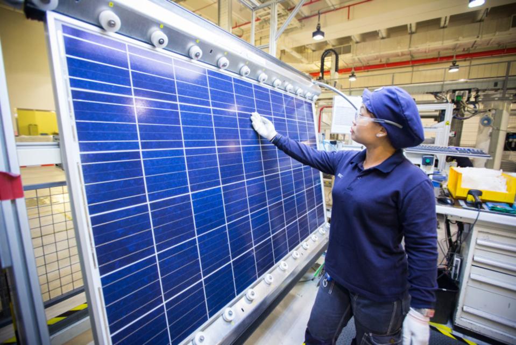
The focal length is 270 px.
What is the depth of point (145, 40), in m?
0.80
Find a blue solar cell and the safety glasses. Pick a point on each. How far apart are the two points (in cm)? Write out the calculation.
Blue solar cell: pixel (179, 268), depth ~ 83.4 cm
Safety glasses: pixel (372, 119), depth ~ 90.0 cm
Difference across the image ~ 78.9 cm
Depth difference = 90.0 - 83.4 = 6.6 cm
Total distance = sqrt(difference across the image**2 + depth difference**2) = sqrt(78.9**2 + 6.6**2) = 79.2 cm
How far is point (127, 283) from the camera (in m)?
0.72
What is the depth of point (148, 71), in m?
0.81
